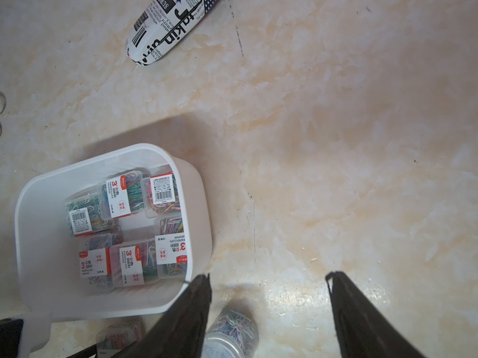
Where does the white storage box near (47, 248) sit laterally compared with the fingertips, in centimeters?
Left by 31.1 cm

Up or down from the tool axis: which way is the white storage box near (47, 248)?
Down

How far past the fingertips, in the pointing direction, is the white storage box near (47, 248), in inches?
Approximately 5.7 in

